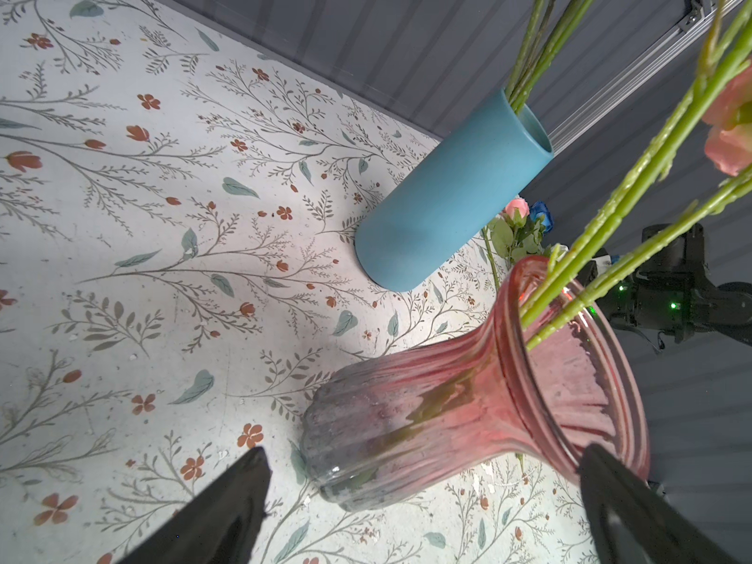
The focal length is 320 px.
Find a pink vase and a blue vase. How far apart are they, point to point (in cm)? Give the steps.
Pink vase: pixel (419, 412), depth ≈ 17.6 cm
Blue vase: pixel (494, 153), depth ≈ 25.2 cm
Gap in the image plane ≈ 17.3 cm
Depth gap = 25.2 − 17.6 = 7.6 cm
Straight-line distance = √(gap in the image plane² + depth gap²) = √(17.3² + 7.6²) = 18.9 cm
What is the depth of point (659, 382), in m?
0.624
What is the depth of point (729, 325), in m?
0.333
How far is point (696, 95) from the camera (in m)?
0.125
